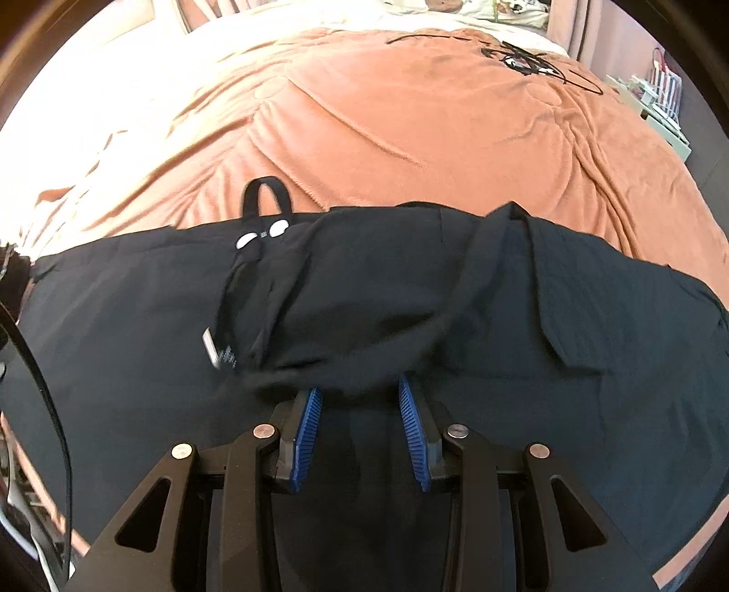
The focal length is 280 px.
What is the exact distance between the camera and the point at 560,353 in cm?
11.3

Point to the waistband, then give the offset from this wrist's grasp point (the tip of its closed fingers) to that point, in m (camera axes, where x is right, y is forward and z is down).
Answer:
(346, 374), offset (-0.008, -0.012, -0.011)

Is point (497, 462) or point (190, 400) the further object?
point (190, 400)

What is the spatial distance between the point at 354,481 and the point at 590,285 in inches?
5.96

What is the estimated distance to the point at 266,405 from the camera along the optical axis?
121 millimetres

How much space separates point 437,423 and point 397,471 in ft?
0.131

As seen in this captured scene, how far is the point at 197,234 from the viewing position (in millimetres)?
169

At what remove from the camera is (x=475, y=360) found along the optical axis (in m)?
0.122

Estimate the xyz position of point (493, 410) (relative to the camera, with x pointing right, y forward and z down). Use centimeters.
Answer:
(5.6, 11.1, 4.3)

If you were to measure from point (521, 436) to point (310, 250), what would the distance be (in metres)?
0.135

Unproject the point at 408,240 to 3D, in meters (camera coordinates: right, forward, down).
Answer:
(0.023, 0.141, -0.035)

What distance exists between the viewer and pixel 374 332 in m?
0.127

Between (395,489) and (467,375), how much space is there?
0.058 m

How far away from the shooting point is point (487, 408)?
0.112 m

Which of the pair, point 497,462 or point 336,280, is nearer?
point 497,462

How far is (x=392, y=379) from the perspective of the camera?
0.378ft

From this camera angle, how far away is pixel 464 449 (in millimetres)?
70

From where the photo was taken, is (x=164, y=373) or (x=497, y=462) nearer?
(x=497, y=462)
